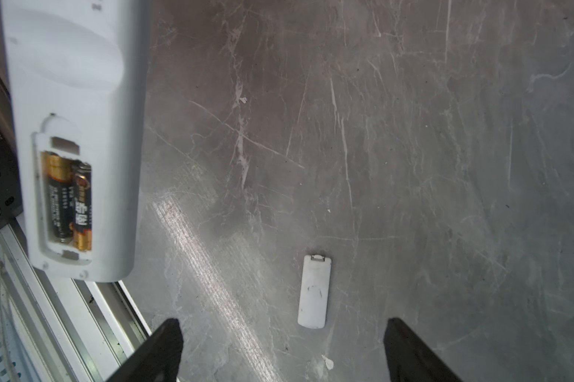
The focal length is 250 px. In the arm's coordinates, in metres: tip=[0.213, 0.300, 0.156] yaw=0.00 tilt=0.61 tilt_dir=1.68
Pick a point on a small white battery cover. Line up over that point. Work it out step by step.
Small white battery cover: at (313, 293)
Spot straight below the gripper: (296, 267)
Error right in the image ≈ 0.015 m
Error up in the image ≈ -0.020 m
Image right, in the arm's axes = (cos(yaw), sin(yaw)) = (cos(0.00), sin(0.00)) = (1.000, 0.000)
Image up, in the arm's axes = (-sin(yaw), cos(yaw)) = (0.000, 1.000)
Move = error right · image right + error up · image up = 0.015 · (1.000, 0.000) + (-0.020) · (0.000, 1.000) = (0.015, -0.020) m
Target = tip + move = (0.213, 0.300) + (0.015, -0.020) = (0.228, 0.280) m
Length of the move = √(0.015² + (-0.020)²) = 0.025 m
Lined up to begin with (within 0.02 m)? 0.025 ≥ 0.02, so no
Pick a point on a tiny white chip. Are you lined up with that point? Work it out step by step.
Tiny white chip: at (329, 363)
Spot straight below the gripper: (296, 267)
Error right in the image ≈ 0.028 m
Error up in the image ≈ -0.079 m
Image right, in the arm's axes = (cos(yaw), sin(yaw)) = (cos(0.00), sin(0.00)) = (1.000, 0.000)
Image up, in the arm's axes = (-sin(yaw), cos(yaw)) = (0.000, 1.000)
Move = error right · image right + error up · image up = 0.028 · (1.000, 0.000) + (-0.079) · (0.000, 1.000) = (0.028, -0.079) m
Target = tip + move = (0.213, 0.300) + (0.028, -0.079) = (0.241, 0.221) m
Length of the move = √(0.028² + (-0.079)²) = 0.084 m
Lined up (within 0.02 m)? 0.084 ≥ 0.02, so no
